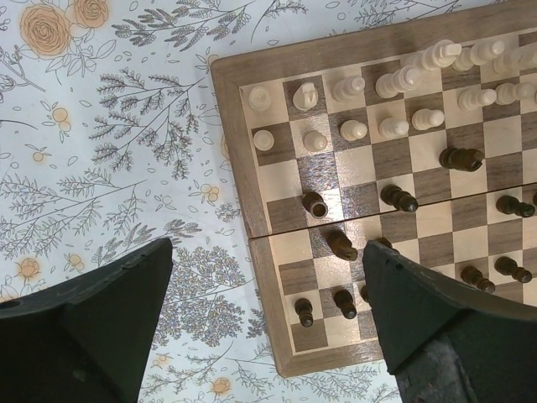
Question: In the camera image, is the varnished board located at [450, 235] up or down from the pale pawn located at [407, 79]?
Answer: down

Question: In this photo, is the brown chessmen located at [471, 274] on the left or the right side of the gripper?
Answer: right

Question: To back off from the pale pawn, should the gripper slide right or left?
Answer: left

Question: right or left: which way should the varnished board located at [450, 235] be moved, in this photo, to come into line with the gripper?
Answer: left

